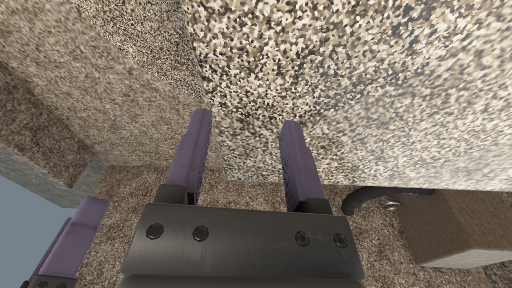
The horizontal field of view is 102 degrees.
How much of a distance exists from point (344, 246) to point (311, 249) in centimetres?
1.1

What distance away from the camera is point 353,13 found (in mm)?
218

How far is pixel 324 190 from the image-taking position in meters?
1.815

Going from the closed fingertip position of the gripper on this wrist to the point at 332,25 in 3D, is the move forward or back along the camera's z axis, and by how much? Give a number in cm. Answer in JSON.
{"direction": "forward", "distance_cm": 9.9}

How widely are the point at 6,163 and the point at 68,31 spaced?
79.93 inches

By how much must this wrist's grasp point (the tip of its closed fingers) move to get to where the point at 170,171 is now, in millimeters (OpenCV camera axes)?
(-30, 23, -43)

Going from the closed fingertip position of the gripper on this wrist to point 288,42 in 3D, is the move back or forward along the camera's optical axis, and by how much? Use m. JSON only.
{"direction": "forward", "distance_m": 0.115}

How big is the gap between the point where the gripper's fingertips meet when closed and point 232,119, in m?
0.223

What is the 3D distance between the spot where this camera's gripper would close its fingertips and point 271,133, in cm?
24.3

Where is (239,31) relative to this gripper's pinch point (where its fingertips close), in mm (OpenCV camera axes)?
(-13, -116, 109)

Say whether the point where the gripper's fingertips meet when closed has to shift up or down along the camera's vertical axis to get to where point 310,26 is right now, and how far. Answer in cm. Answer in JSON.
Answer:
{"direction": "up", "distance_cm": 11.7}

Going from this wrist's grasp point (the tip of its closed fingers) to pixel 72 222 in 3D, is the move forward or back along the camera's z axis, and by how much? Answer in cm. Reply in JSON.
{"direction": "forward", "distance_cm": 2.0}

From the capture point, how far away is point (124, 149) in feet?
5.879

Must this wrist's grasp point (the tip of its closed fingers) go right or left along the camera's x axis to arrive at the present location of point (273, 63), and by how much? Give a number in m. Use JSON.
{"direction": "right", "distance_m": 0.028}

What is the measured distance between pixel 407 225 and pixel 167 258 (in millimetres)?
1962

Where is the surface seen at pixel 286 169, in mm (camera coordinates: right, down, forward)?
(16, 13, 110)

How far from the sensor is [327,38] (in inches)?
9.42

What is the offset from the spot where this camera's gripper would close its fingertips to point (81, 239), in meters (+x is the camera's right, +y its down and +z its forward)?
(-0.118, 0.079, 0.018)

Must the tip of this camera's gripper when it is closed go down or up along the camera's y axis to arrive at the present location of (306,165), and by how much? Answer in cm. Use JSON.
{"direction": "down", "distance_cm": 2.2}

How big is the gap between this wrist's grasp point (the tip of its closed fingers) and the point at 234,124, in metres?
0.231
